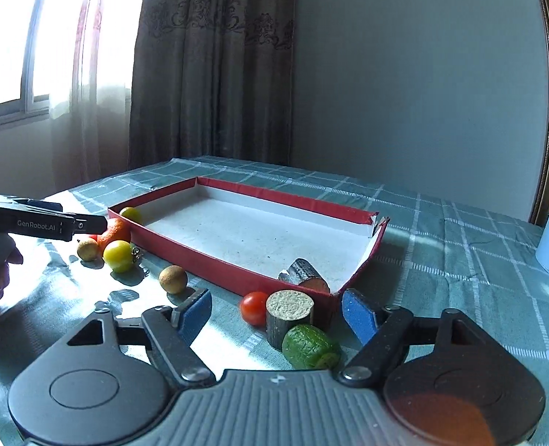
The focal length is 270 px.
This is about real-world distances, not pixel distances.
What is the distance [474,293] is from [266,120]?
126.1cm

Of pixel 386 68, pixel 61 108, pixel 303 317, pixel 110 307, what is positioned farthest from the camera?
pixel 386 68

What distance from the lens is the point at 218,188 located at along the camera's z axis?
1.519ft

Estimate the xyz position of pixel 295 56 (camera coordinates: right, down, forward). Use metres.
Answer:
(0.113, -0.903, 1.289)

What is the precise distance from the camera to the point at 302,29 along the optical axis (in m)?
1.206

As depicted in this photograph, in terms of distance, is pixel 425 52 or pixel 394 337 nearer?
pixel 394 337

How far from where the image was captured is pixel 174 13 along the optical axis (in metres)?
0.814

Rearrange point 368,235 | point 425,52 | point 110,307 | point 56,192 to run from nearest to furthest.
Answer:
point 110,307 < point 368,235 < point 56,192 < point 425,52

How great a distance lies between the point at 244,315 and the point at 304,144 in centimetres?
133.2

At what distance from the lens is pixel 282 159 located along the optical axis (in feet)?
4.906

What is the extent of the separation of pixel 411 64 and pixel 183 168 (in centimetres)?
101.6

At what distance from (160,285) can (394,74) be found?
1.219 m

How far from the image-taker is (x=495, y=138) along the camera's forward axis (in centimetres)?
77.0

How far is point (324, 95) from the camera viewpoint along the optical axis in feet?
4.143

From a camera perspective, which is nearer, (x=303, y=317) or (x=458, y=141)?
(x=303, y=317)

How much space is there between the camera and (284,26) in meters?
1.206

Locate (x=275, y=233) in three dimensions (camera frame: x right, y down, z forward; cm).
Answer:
(0.1, 1.3, 36.0)

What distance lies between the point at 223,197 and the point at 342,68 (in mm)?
1075

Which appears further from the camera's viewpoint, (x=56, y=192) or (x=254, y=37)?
(x=254, y=37)

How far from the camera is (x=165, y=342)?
0.229 feet

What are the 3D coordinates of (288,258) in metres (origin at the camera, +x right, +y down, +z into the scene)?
(0.016, 0.040, 0.305)

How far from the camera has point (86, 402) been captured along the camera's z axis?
38 millimetres

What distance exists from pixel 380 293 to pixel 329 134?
3.908 feet
